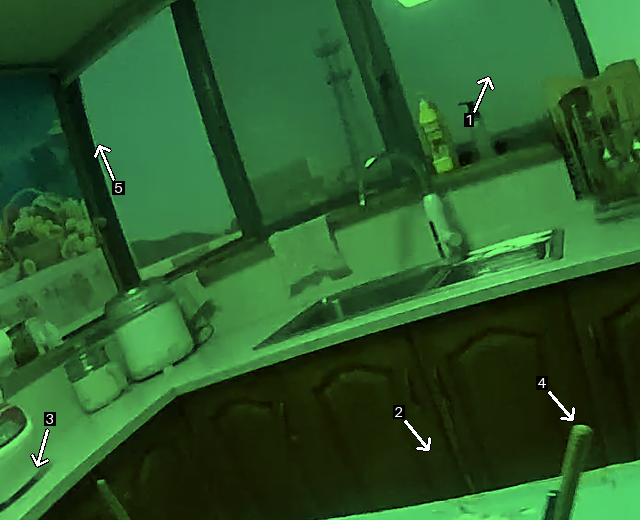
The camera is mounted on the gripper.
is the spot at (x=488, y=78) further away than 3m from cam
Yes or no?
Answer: No
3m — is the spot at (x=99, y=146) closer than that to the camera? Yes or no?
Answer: Yes
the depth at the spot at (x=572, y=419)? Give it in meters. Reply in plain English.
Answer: Close to 1.12m.
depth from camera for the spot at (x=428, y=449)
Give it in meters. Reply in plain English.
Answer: It's 1.27m away.
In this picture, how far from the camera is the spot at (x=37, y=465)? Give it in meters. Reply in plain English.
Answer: Maybe 1.24m.
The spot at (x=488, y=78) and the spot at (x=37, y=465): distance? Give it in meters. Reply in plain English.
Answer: My estimate is 1.71m.
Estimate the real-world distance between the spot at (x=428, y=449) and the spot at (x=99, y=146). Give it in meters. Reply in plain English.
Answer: About 2.00m, straight-line.
